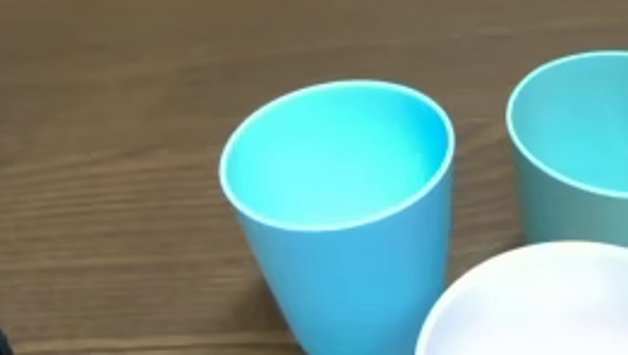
(1) From the camera's point of view, is the point at column 25, row 68 more than 64 centimetres away?
Options: Yes | No
Solution: No
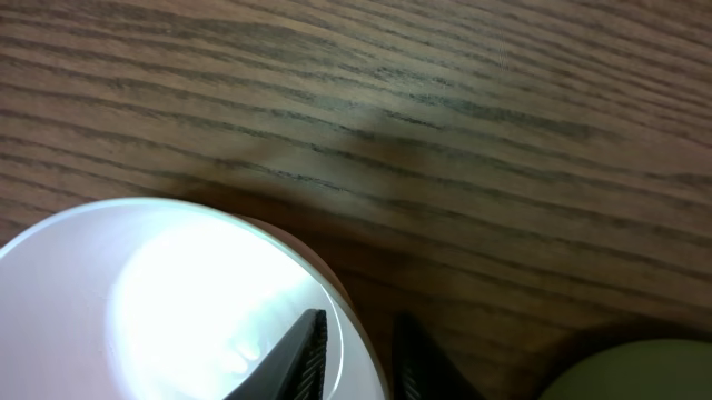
(2) From the camera's point of view, is the point at column 245, row 45 more than 20 centimetres away?
Options: No | Yes
Solution: No
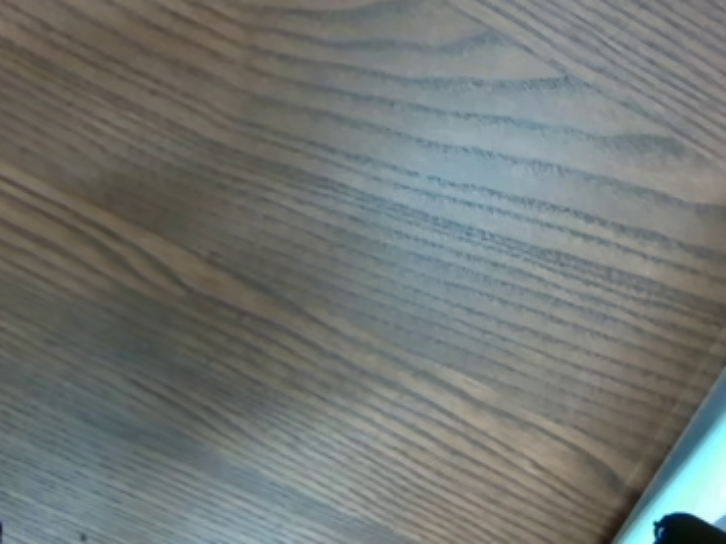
(3) From the camera's point of view, is the point at column 270, row 461 more than 10 centimetres away?
Options: No | Yes
Solution: Yes
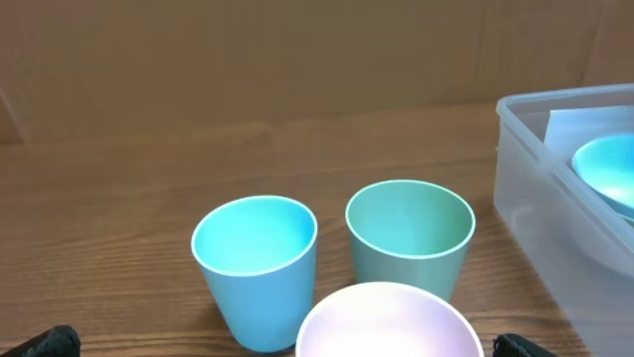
(4) From the camera's point of view, is the point at column 90, row 242 more than 55 centimetres away?
Options: No | Yes
Solution: No
